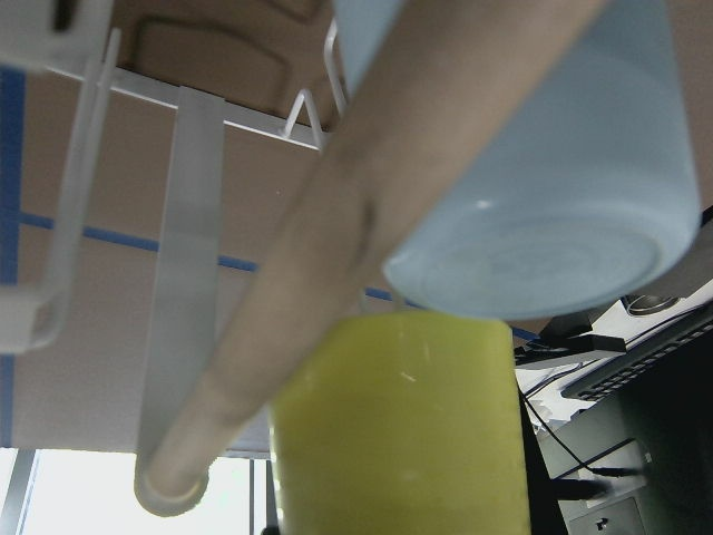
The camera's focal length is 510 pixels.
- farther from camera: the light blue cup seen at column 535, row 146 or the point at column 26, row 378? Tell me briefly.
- The point at column 26, row 378.
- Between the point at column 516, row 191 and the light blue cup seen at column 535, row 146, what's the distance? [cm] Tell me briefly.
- About 0.7 cm apart.
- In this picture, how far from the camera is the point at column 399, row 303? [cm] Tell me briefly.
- It's 13.7 cm away.
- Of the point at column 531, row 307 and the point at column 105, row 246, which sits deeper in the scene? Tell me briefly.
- The point at column 105, row 246 is more distant.
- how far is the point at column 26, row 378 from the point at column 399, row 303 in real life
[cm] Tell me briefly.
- About 42.6 cm apart.
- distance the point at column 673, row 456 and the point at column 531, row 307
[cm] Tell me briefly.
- roughly 44.6 cm
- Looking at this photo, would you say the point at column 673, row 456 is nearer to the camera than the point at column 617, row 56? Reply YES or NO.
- NO
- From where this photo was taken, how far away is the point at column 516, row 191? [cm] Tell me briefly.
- Somewhere near 7.8 cm.
